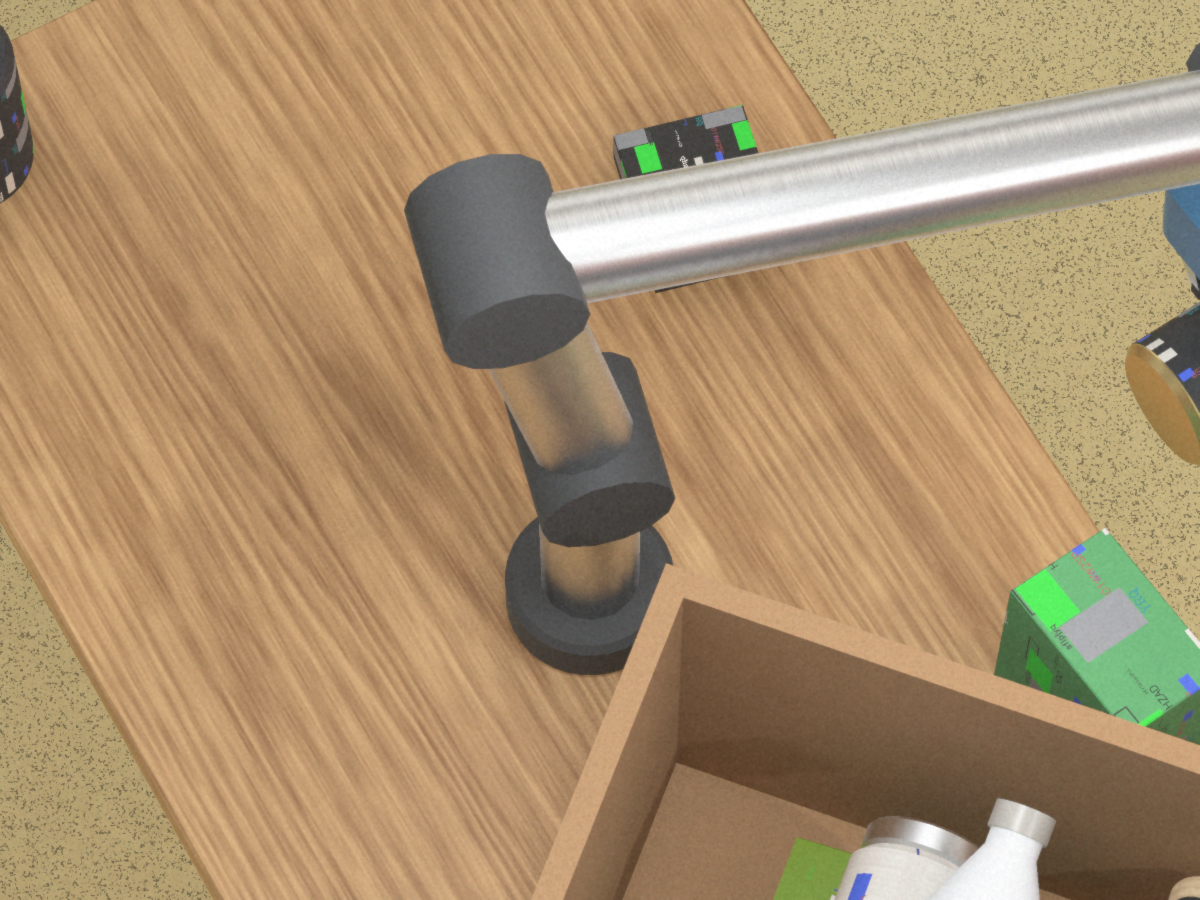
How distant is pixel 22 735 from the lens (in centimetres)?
323.3

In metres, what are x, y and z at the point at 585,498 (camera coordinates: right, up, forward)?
(-0.007, -0.024, 2.368)

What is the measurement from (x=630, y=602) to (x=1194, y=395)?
1.029ft

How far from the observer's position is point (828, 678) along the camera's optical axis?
93.04 inches

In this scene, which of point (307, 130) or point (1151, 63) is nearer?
point (307, 130)

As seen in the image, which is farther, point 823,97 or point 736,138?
point 823,97

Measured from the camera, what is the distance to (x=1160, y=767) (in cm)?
231.2

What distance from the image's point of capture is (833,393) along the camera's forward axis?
263.1 cm

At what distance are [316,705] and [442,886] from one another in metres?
0.122

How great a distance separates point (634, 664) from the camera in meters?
2.325

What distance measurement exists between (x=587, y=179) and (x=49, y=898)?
75.5 cm

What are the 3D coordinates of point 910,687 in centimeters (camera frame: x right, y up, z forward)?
(15.0, -11.4, 233.6)

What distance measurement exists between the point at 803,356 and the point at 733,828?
27.8 cm

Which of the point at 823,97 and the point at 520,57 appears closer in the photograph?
the point at 520,57

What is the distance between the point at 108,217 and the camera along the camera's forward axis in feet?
8.782

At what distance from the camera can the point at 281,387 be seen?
2632mm

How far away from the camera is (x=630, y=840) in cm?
245.4

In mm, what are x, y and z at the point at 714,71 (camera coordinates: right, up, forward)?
(64, 212, 2716)

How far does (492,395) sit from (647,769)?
0.291m

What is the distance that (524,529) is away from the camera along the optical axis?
2562mm
